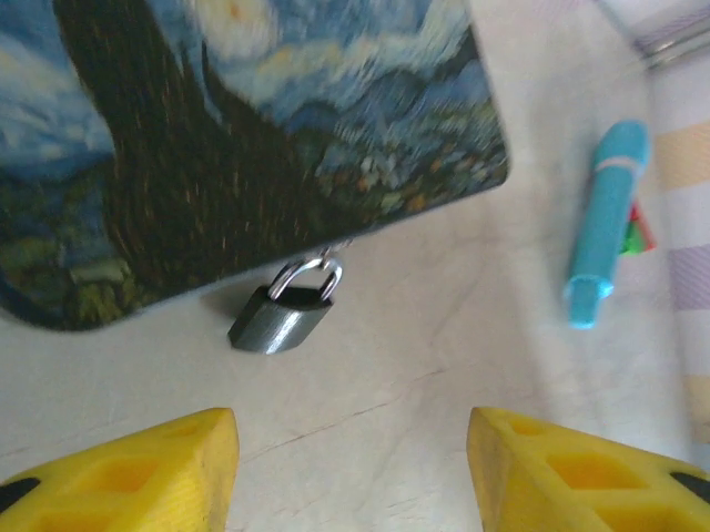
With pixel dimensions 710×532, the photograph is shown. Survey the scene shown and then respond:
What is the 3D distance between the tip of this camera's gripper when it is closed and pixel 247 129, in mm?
71

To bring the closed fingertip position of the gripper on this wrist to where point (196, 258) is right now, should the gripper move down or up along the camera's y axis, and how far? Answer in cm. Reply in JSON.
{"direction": "up", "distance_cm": 3.7}

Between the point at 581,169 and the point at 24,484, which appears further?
the point at 581,169

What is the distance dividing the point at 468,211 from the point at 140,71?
0.232m

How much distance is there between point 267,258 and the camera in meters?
0.099

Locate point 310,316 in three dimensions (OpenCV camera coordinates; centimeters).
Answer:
(-1.4, 1.8, 16.3)

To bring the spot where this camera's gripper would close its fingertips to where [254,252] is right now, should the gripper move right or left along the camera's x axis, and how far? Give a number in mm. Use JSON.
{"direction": "left", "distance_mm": 22}

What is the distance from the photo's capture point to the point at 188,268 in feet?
0.285

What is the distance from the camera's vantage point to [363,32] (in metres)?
0.129

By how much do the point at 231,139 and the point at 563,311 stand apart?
331 millimetres

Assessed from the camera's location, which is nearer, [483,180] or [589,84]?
[483,180]

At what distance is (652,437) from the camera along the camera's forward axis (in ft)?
1.466

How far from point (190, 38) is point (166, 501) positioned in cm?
8.9

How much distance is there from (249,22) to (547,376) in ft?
1.021

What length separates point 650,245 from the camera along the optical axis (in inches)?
16.53

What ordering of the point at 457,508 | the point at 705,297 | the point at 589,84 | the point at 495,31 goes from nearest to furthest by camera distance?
the point at 457,508
the point at 495,31
the point at 589,84
the point at 705,297

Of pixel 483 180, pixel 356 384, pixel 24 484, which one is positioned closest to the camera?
pixel 24 484

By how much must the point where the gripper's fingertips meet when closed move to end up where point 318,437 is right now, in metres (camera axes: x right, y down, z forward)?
(-0.014, 0.039, 0.096)

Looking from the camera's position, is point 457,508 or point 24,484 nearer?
point 24,484

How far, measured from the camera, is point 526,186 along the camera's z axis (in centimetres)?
34.0

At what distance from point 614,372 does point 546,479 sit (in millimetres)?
411

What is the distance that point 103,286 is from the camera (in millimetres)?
77

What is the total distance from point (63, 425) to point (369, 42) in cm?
14.9

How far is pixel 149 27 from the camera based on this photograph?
0.088 metres

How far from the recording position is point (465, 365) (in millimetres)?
261

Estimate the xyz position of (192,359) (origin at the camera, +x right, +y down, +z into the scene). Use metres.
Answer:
(-0.057, 0.034, 0.159)

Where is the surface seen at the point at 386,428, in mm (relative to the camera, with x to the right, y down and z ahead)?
(19, 79, 215)
